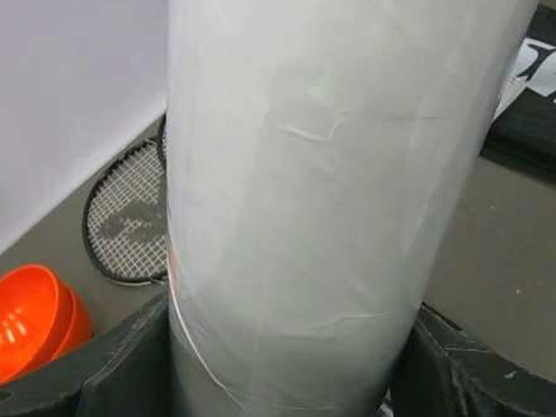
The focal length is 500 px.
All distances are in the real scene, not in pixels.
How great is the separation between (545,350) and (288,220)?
0.31 metres

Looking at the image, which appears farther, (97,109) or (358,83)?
(97,109)

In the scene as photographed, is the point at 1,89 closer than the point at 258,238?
No

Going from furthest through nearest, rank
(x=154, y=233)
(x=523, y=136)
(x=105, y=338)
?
(x=154, y=233), (x=523, y=136), (x=105, y=338)

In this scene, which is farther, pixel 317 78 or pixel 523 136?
pixel 523 136

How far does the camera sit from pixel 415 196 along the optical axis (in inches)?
3.15

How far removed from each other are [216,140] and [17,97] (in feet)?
2.06

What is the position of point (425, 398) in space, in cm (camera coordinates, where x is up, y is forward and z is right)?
(-4.0, 10.1, 3.1)

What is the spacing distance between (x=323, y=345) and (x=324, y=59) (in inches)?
2.01

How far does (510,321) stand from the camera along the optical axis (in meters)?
0.34

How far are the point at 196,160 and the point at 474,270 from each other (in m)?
0.34

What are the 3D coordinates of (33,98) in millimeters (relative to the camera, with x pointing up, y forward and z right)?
(136, 622, -303)

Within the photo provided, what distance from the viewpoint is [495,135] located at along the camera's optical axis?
1.431 ft

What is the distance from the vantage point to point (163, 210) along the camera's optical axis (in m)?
0.56

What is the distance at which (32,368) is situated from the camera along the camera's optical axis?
1.302ft

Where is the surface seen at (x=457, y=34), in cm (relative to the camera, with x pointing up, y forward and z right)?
(2.4, 6.9, 2.4)

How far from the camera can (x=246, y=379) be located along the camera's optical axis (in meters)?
0.10

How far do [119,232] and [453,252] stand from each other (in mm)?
363

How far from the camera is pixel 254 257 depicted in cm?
8.4

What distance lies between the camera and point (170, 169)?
9.4 cm

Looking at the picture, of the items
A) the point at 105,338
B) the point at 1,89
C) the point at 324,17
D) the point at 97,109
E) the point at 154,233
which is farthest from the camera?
the point at 97,109

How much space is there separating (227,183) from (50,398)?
0.04m

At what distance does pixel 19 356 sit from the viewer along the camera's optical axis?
436mm
